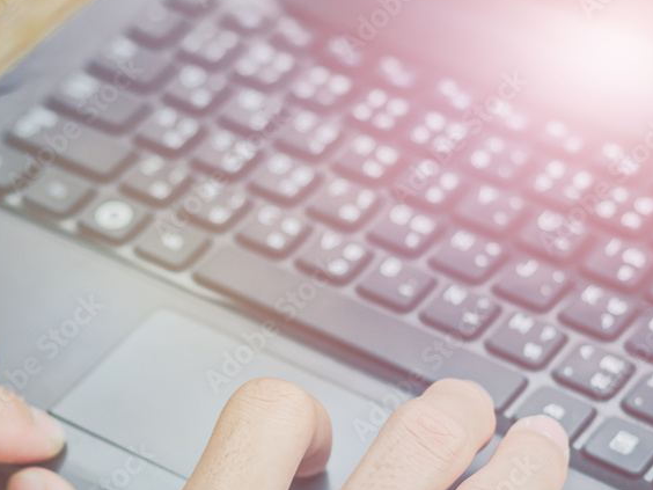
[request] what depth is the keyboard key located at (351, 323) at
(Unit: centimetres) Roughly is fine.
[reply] Somewhere near 41 centimeters.
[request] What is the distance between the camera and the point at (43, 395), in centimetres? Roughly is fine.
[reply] Roughly 41 centimeters.
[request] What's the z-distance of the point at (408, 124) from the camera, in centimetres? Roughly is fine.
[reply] 44 centimeters.
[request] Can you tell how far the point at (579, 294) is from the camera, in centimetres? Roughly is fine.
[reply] Depth: 41 centimeters.
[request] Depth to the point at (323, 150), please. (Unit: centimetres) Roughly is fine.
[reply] Depth: 44 centimeters.
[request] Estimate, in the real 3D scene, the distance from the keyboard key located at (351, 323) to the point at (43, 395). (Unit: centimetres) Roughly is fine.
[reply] Somewhere around 8 centimeters.
